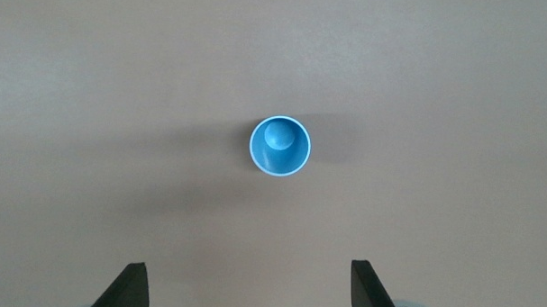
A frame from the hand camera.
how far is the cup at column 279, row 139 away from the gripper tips 0.392 m
